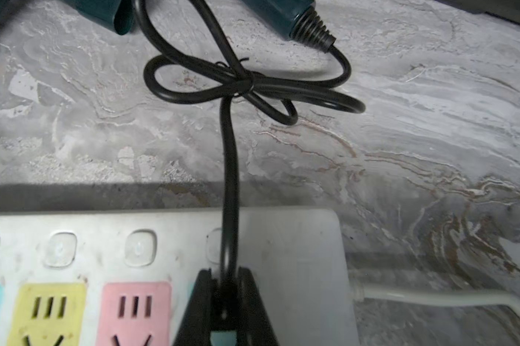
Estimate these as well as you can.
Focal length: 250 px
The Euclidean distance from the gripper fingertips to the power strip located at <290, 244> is 4.1 cm.
